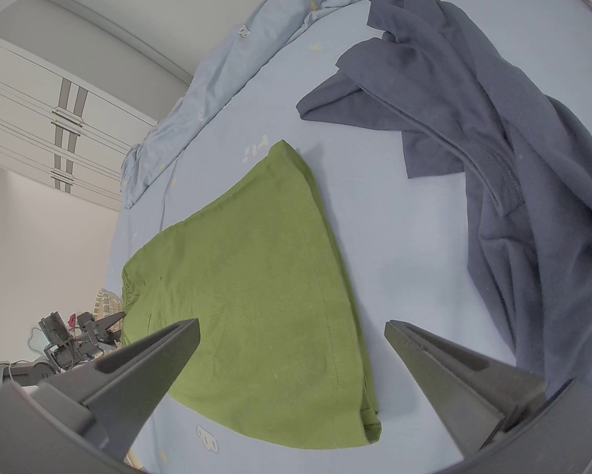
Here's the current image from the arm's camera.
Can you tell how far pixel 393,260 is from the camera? roughly 5.5 inches
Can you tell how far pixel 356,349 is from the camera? roughly 5.1 inches
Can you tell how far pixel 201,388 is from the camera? roughly 7.3 inches
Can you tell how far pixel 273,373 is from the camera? roughly 6.1 inches
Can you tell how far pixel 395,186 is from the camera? roughly 6.0 inches
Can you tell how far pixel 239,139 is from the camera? roughly 12.3 inches
